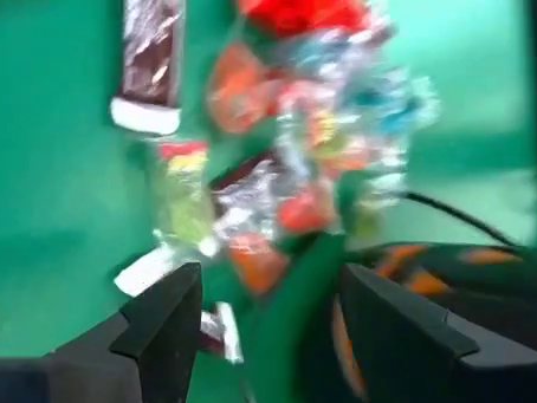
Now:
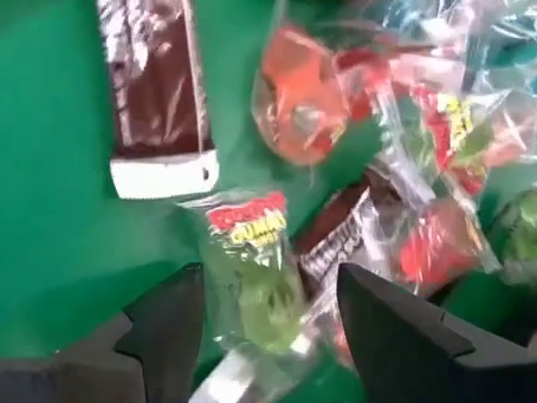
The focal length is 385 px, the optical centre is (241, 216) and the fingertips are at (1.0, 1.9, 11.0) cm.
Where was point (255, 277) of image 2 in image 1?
[182, 193]
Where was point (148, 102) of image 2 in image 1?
[145, 67]
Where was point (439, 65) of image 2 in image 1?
[324, 92]
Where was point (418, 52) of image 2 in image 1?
[314, 81]
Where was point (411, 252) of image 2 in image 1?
[289, 206]
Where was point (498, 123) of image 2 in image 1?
[355, 137]
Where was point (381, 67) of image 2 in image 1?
[290, 84]
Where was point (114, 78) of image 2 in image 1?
[127, 46]
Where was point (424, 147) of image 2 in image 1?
[307, 140]
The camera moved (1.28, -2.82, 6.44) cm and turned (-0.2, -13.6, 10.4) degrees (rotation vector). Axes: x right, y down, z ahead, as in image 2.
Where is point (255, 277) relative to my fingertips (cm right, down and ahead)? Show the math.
In image 1: (182, 193)
Lens distortion: small
Corrected for the turn = (182, 193) rotated by (0.2, 13.6, -10.4) degrees = (270, 195)
Parallax in y = 195 - 277 = -82 px
Pixels from centre = 195 - 216 = -21 px
Depth = (focal length * move down - pixels from centre * move ahead) / parallax = (385 * (-2.82) - (-21) * 6.44) / (-82) = (-1085.7 - (-135.24)) / (-82) = -950.46 / (-82) = 11.6 cm
Right of the camera = (x - centre x) * depth / focal length = (255 - 241) * 11.6 / 385 = 0.4 cm
Down from the camera = (y - centre y) * depth / focal length = (277 - 216) * 11.6 / 385 = 1.8 cm
Offset = (right, down, depth) - fingertips = (0.4, 1.8, 11.6) - (1.0, 1.9, 11.0) = (-0.6, -0.1, 0.6) cm
Between the fingers? maybe
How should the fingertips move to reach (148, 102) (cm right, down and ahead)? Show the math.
In image 1: (145, 67)
Lens distortion: small
Corrected for the turn = (145, 67) rotated by (0.2, 13.6, -10.4) degrees = (213, 82)
Parallax in x = 213 - 148 = 65 px
Pixels from centre = 213 - 241 = -28 px
Depth = (focal length * move right - pixels from centre * move ahead) / parallax = (385 * 1.28 - (-28) * 6.44) / 65 = (492.8 - (-180.32)) / 65 = 673.12 / 65 = 10.4 cm
Right of the camera = (x - centre x) * depth / focal length = (148 - 241) * 10.4 / 385 = -2.5 cm
Down from the camera = (y - centre y) * depth / focal length = (102 - 216) * 10.4 / 385 = -3.1 cm
Offset = (right, down, depth) - fingertips = (-2.5, -3.1, 10.4) - (1.0, 1.9, 11.0) = (-3.5, -5.0, -0.6) cm
Between the fingers? no
